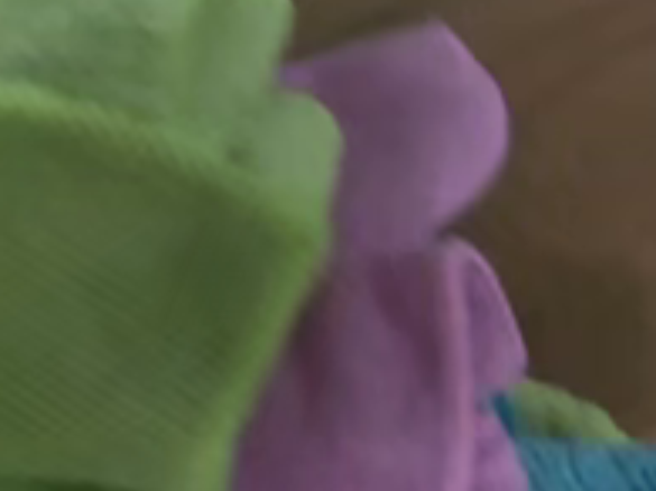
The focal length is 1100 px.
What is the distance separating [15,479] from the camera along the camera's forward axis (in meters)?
0.159

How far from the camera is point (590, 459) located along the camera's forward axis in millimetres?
216

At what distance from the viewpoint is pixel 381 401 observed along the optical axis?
0.191 m

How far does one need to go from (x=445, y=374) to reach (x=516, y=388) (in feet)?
0.168

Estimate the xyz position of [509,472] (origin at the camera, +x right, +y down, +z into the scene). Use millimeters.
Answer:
(31, 40, 204)

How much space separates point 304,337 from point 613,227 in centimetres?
12.5

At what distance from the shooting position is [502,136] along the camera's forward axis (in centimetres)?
27.4

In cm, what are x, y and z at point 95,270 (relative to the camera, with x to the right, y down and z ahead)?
(-3.2, 0.3, 14.7)

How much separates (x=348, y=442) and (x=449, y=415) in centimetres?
1.8

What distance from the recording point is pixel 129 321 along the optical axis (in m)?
0.150

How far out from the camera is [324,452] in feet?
0.619

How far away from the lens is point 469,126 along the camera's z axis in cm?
26.8

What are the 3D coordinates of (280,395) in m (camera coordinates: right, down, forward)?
(-0.009, 0.025, 0.191)

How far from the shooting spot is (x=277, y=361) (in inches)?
7.60

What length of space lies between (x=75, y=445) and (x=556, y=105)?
18.9cm

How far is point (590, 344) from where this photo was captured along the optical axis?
280mm
